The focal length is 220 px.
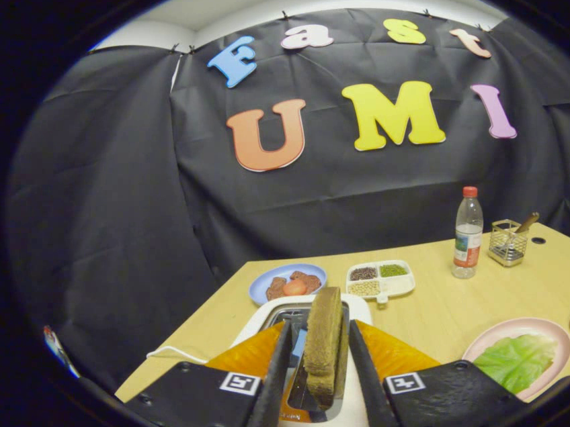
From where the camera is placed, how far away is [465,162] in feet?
1.931

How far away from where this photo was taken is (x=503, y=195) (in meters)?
0.550

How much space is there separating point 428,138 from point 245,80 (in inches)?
31.58

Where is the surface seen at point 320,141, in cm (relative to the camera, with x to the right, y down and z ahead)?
(12.0, -30.3, 74.2)

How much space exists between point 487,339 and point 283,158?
827 millimetres

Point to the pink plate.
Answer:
(554,335)

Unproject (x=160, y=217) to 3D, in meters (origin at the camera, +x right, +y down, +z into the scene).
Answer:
(-0.489, 0.008, 0.740)

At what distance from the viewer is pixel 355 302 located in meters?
0.186

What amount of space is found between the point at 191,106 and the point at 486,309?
1.234 metres

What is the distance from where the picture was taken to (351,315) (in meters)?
0.164

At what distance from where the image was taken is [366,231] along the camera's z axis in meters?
0.751

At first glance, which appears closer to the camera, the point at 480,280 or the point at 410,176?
the point at 480,280

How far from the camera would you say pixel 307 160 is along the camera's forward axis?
764mm

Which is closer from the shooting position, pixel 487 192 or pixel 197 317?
pixel 197 317

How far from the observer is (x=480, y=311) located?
0.750 feet

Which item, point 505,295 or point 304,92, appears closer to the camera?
point 505,295

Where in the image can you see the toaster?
(322, 423)

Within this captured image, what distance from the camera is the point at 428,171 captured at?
0.651m

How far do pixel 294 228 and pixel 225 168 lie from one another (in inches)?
15.15
